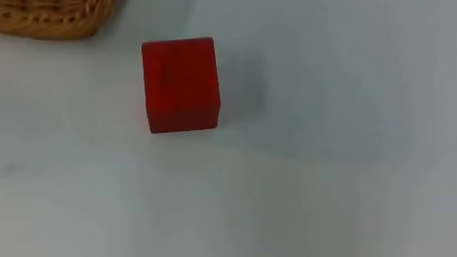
* **the red cube width:** 48 mm
* **distance from camera to the red cube:** 388 mm
* **d(the basket at (25, 3), the red cube at (182, 84)):** 148 mm
